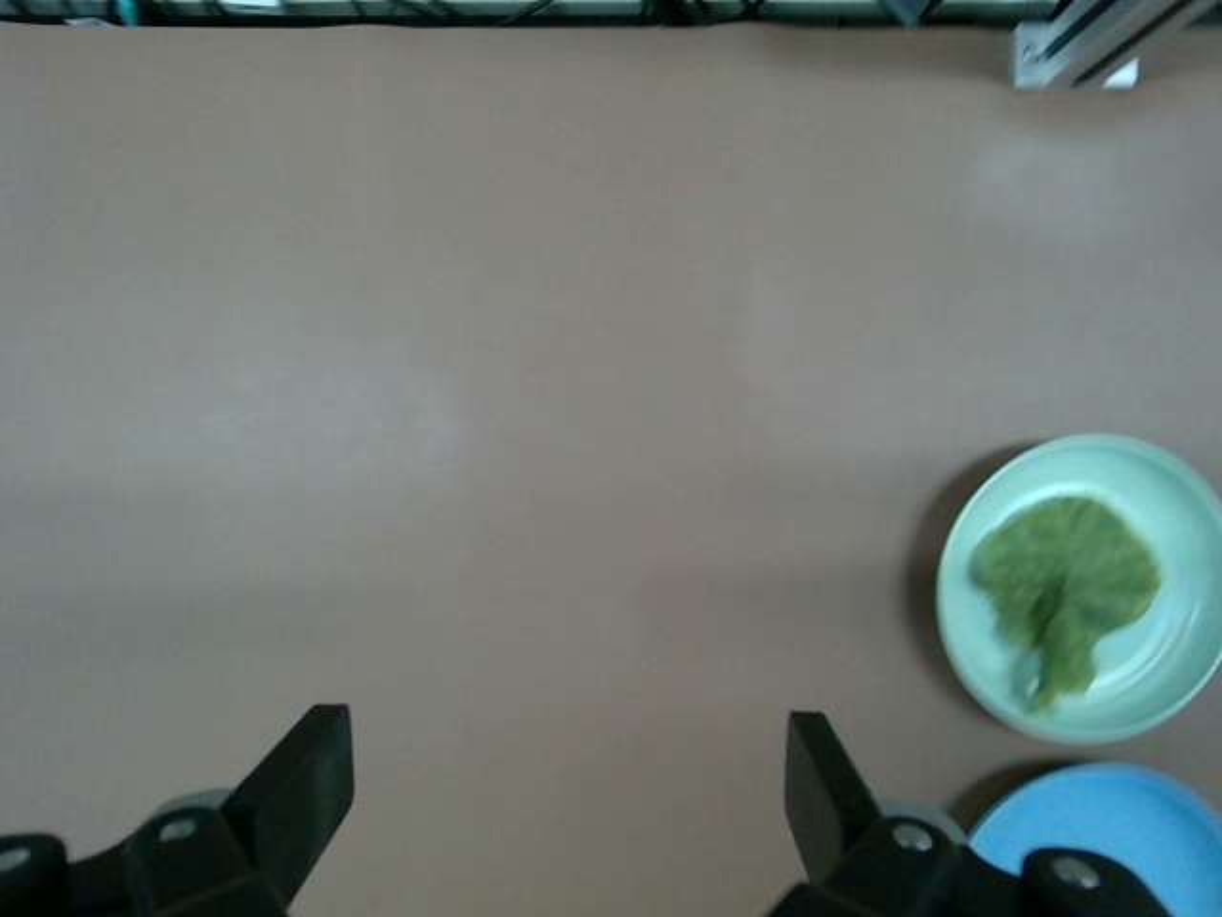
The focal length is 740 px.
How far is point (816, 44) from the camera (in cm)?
49.5
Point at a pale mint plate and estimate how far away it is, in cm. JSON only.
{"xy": [1169, 669], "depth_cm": 49.1}
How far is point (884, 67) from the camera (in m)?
0.496
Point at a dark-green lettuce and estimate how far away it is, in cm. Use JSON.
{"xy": [1064, 575], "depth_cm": 48.5}
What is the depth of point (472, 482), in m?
0.497
